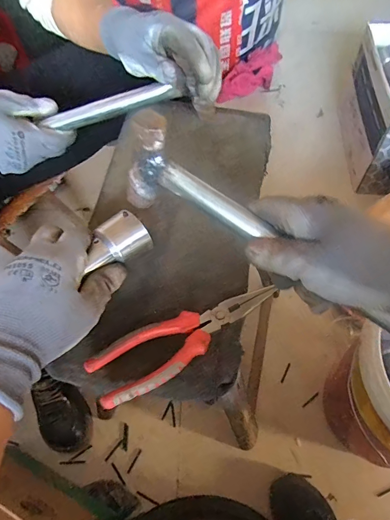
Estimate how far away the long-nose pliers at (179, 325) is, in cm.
34.2
